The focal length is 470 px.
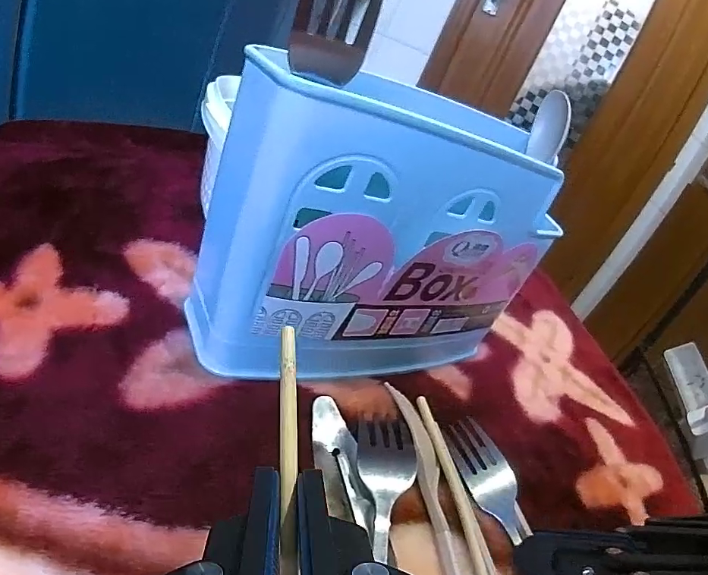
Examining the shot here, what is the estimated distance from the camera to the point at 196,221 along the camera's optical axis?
307mm

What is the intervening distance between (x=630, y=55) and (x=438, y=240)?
1532 mm

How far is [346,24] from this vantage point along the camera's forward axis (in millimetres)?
127

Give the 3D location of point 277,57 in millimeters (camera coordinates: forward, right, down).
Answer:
(168, -27, -92)

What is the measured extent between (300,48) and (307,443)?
0.156 metres

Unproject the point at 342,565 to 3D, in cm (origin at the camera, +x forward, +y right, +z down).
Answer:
(7.8, -0.1, 5.3)

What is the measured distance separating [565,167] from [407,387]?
1.474 meters

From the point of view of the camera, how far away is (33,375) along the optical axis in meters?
0.163

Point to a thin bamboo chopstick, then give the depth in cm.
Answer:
(287,388), 13.6 cm

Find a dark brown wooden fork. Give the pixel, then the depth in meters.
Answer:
(341, 22), 0.127 meters

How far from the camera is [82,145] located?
13.17 inches

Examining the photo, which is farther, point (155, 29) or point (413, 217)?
point (155, 29)

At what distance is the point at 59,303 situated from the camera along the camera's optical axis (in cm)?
20.3

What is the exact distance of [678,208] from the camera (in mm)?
1219

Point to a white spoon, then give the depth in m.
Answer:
(548, 125), 0.260 m

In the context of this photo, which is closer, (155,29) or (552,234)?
(552,234)

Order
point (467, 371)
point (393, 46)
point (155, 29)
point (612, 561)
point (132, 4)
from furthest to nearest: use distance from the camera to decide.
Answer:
point (393, 46) > point (155, 29) > point (132, 4) > point (467, 371) > point (612, 561)

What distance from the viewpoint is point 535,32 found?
128.0 centimetres

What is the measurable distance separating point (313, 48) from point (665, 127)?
5.314ft

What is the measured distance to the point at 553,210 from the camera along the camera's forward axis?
1.543 meters
